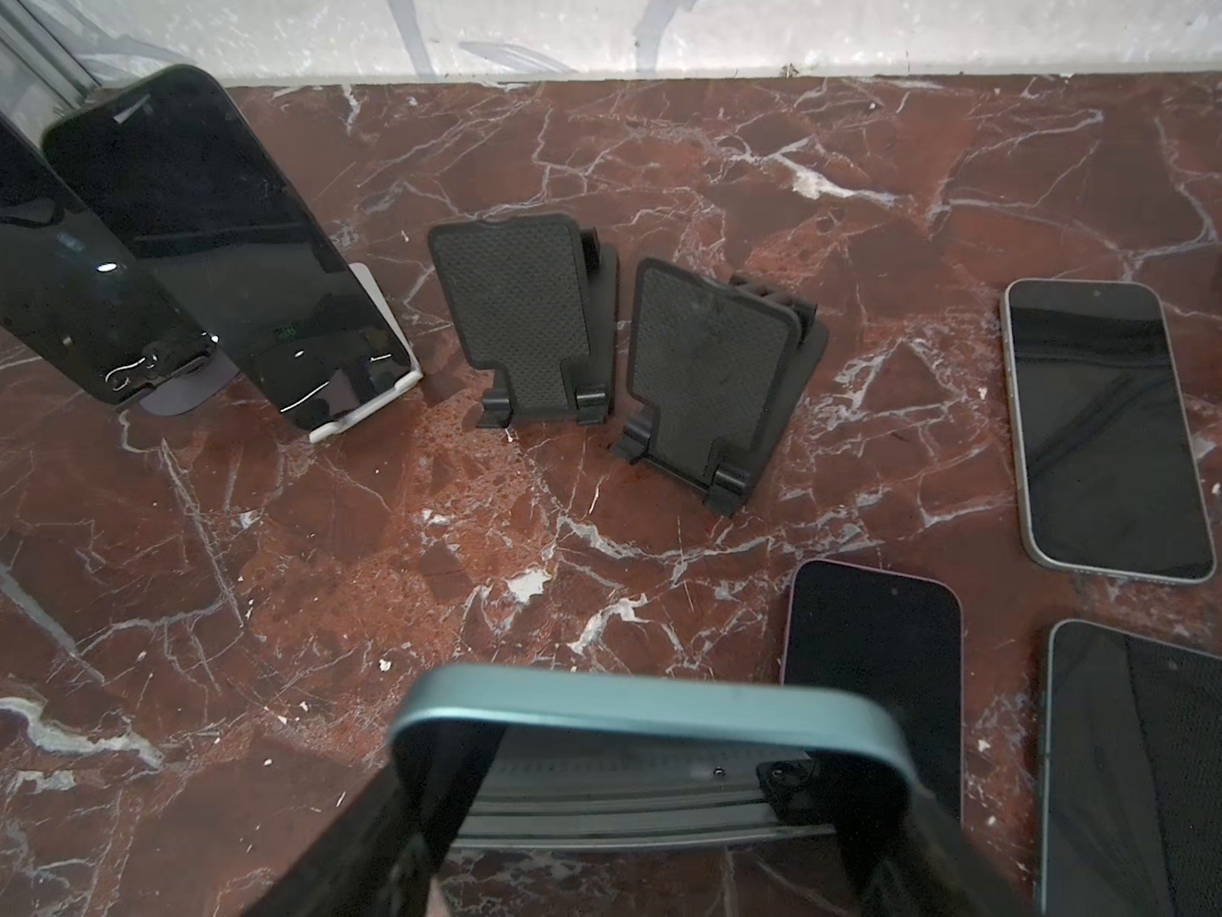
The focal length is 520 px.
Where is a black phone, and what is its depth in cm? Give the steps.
Pixel: (161, 157)
Edges: (175, 299), (296, 192)
Size in the image = sqrt((296 - 175)^2 + (299 - 192)^2) = 162 px
True size ≈ 7.2 cm
Distance from the camera = focal length * true size / size in the image = 520 * 7.2 / 162 = 23.1 cm
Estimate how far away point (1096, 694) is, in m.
0.208
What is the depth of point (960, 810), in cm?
20.5
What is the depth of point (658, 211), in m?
0.345
